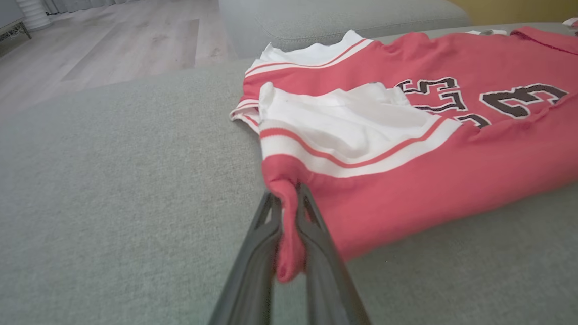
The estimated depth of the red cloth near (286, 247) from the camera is three inches.
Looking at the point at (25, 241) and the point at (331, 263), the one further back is the point at (25, 241).
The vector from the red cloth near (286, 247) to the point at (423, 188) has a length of four inches.
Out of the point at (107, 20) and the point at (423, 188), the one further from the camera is the point at (107, 20).
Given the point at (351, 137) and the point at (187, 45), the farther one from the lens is the point at (187, 45).
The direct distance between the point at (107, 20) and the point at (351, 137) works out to one hundred sixteen inches.
